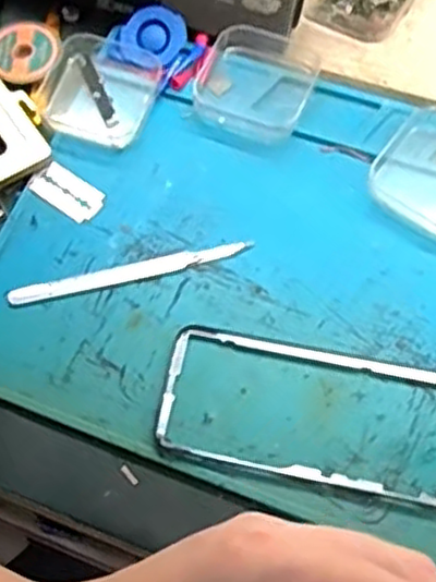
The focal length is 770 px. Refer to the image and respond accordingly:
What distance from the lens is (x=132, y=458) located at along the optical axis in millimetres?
362

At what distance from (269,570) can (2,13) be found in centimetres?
40.4

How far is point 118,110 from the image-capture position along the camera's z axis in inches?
17.84

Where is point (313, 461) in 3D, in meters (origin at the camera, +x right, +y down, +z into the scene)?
(0.045, 0.081, 0.368)

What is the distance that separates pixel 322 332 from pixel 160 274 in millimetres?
89

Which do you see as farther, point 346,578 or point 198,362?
point 198,362

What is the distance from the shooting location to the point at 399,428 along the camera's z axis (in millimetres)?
378

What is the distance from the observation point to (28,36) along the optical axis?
47.0 centimetres

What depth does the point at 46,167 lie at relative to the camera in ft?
1.43

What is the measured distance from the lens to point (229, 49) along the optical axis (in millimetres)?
474

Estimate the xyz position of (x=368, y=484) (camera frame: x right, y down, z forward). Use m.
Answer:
(0.069, 0.090, 0.360)

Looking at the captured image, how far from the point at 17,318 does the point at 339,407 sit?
16.8 cm

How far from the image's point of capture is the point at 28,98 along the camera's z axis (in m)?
0.45

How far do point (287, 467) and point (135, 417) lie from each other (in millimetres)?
76

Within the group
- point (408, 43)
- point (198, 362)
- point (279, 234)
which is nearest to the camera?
point (198, 362)

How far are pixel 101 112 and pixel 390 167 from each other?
164mm

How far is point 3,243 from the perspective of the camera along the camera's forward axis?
41.5 centimetres

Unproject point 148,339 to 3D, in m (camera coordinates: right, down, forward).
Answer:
(-0.036, 0.025, 0.393)

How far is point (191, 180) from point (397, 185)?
0.11m

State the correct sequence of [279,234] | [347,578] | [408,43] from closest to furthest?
1. [347,578]
2. [279,234]
3. [408,43]

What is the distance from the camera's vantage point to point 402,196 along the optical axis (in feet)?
1.44

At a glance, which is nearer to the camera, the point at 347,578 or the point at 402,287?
the point at 347,578
